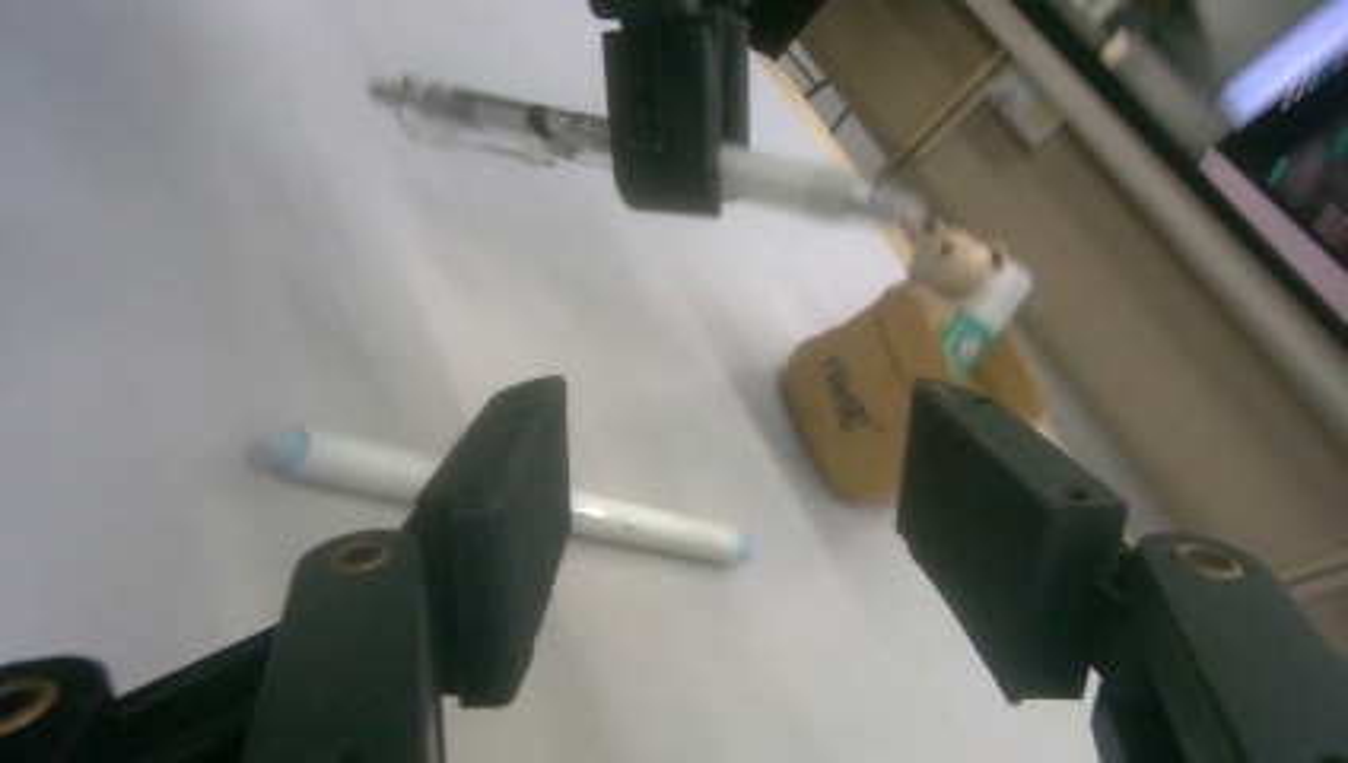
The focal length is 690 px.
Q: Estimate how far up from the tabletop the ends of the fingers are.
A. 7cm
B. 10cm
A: B. 10cm
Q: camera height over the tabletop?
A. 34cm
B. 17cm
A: B. 17cm
